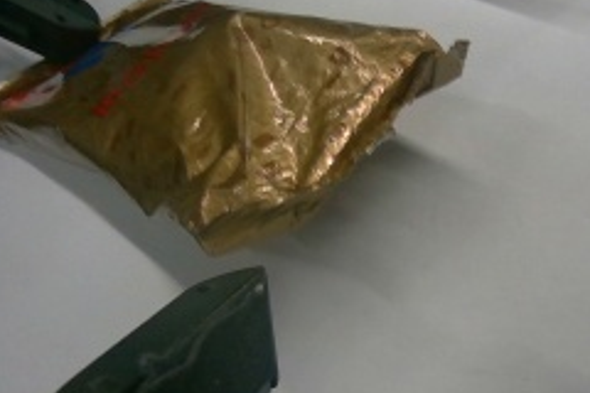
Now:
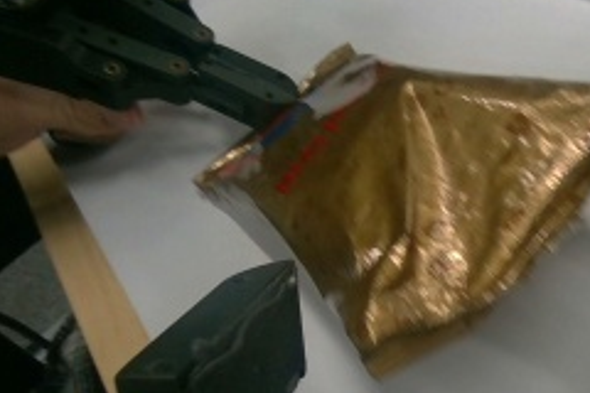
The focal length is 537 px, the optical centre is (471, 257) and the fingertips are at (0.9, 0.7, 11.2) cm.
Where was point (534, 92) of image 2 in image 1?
[353, 31]
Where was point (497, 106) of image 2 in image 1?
[320, 41]
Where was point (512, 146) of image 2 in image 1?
[334, 73]
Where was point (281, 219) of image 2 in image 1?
[97, 142]
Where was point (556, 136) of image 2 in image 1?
[372, 67]
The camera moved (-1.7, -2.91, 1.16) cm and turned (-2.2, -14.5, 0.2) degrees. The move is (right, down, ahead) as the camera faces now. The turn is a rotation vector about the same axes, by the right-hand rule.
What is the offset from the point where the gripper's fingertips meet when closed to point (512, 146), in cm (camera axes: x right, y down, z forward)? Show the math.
Same point in image 1: (334, 73)
Lens distortion: small
Corrected for the turn = (334, 73) rotated by (2.2, 14.5, -0.2) degrees = (471, 56)
Disparity in y = 56 - 146 = -90 px
Pixels from centre = 56 - 257 = -201 px
Depth = (focal length · move down - pixels from centre · move ahead) / disparity = (537 · (-2.91) - (-201) · 1.16) / (-90) = (-1562.67 - (-233.16)) / (-90) = -1329.51 / (-90) = 14.8 cm
Right of the camera = (x - centre x) · depth / focal length = (512 - 471) · 14.8 / 537 = 1.1 cm
Down from the camera = (y - centre y) · depth / focal length = (146 - 257) · 14.8 / 537 = -3.1 cm
From the fingertips = (right, down, depth) - fingertips = (1.1, -3.1, 14.8) - (0.9, 0.7, 11.2) = (0.2, -3.8, 3.6) cm
Between the fingers? no
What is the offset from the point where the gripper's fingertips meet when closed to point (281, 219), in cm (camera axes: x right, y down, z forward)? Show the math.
Same point in image 1: (97, 142)
Lens distortion: small
Corrected for the turn = (97, 142) rotated by (2.2, 14.5, -0.2) degrees = (269, 137)
Disparity in y = 137 - 219 = -82 px
Pixels from centre = 137 - 257 = -120 px
Depth = (focal length · move down - pixels from centre · move ahead) / disparity = (537 · (-2.91) - (-120) · 1.16) / (-82) = (-1562.67 - (-139.2)) / (-82) = -1423.47 / (-82) = 17.4 cm
Right of the camera = (x - centre x) · depth / focal length = (281 - 471) · 17.4 / 537 = -6.2 cm
Down from the camera = (y - centre y) · depth / focal length = (219 - 257) · 17.4 / 537 = -1.2 cm
From the fingertips = (right, down, depth) - fingertips = (-6.2, -1.2, 17.4) - (0.9, 0.7, 11.2) = (-7.1, -1.9, 6.2) cm
Between the fingers? no
